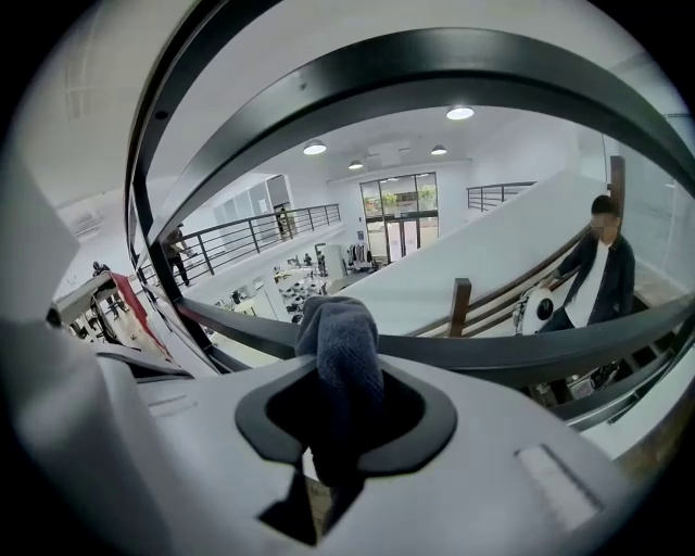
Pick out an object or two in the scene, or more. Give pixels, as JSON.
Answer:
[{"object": "dark metal handrail bar", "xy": [500, 353]}, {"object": "dark blue cloth", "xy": [339, 338]}, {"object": "person", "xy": [603, 273]}]

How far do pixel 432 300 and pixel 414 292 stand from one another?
217 mm

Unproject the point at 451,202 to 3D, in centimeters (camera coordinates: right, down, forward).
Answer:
(425.6, -307.2, 602.5)

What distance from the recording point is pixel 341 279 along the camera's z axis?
8.309m

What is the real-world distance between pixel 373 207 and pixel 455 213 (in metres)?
3.709

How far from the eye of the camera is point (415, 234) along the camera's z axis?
284.95 inches

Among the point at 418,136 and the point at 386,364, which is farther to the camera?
the point at 418,136

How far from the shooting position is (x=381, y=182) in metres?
6.766

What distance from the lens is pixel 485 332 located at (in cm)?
149.2

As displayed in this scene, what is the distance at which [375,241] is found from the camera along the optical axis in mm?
8012

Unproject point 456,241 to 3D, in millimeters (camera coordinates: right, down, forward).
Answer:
(956, -299, 1323)

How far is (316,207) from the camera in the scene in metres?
5.804

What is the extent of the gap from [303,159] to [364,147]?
2288 millimetres

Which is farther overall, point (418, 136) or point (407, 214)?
point (407, 214)

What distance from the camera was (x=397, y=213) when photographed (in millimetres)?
7124

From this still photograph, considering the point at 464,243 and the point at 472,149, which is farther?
the point at 472,149

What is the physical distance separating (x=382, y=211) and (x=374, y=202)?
575 mm

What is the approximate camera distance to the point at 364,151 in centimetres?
542.3
